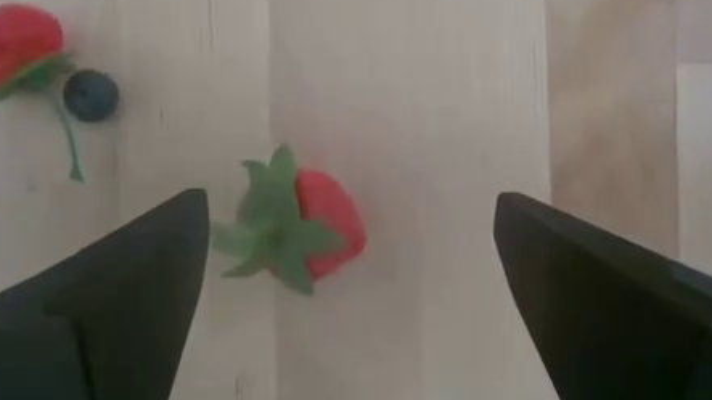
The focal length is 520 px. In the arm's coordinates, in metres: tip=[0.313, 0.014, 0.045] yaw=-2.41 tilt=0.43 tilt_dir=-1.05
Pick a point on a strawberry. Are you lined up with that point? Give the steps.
Strawberry: pixel (294, 235)
Spot straight below the gripper: (330, 205)
Offset right in the image ~ -0.011 m
Offset up in the image ~ -0.009 m
Image right, in the arm's axes = (cos(yaw), sin(yaw)) = (cos(-2.41), sin(-2.41)) = (-0.744, -0.668)
Image up, in the arm's axes = (-sin(yaw), cos(yaw)) = (0.668, -0.744)
Move = offset right * image right + offset up * image up = -0.011 * (-0.744, -0.668) + (-0.009) * (0.668, -0.744) = (0.002, 0.014) m
Goal = tip + move = (0.313, 0.014) + (0.002, 0.014) = (0.315, 0.028) m
Distance to move = sqrt(0.002**2 + 0.014**2) = 0.014 m
Lined up (within 0.02 m)? 0.014 < 0.02, so yes
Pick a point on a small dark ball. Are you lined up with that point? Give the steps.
Small dark ball: pixel (90, 89)
Spot straight below the gripper: (330, 205)
Offset right in the image ~ -0.072 m
Offset up in the image ~ 0.034 m
Image right, in the arm's axes = (cos(yaw), sin(yaw)) = (cos(-2.41), sin(-2.41)) = (-0.744, -0.668)
Image up, in the arm's axes = (-sin(yaw), cos(yaw)) = (0.668, -0.744)
Move = offset right * image right + offset up * image up = -0.072 * (-0.744, -0.668) + 0.034 * (0.668, -0.744) = (0.076, 0.023) m
Goal = tip + move = (0.313, 0.014) + (0.076, 0.023) = (0.389, 0.037) m
Distance to move = sqrt(0.076**2 + 0.023**2) = 0.079 m
Lined up (within 0.02 m)? 0.079 >= 0.02, so no
